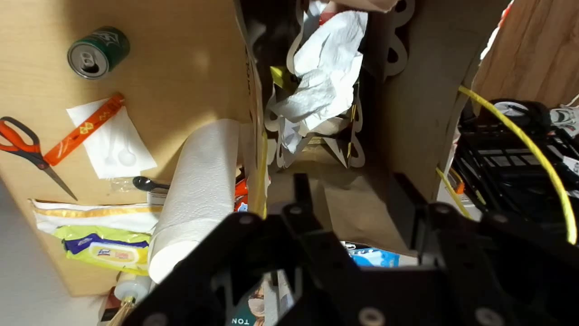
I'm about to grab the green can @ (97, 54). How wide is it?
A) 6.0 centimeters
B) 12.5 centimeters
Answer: A) 6.0 centimeters
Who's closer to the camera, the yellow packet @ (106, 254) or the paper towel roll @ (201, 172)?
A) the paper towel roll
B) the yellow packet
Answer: A) the paper towel roll
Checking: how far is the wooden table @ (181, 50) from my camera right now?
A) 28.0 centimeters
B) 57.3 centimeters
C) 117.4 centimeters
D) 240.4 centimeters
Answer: B) 57.3 centimeters
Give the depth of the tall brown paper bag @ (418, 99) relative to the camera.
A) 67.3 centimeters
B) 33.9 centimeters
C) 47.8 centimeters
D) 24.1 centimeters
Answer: B) 33.9 centimeters
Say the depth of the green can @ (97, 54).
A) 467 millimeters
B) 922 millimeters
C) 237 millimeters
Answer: A) 467 millimeters
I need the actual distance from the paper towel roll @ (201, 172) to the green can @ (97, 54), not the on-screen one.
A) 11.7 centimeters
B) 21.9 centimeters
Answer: B) 21.9 centimeters
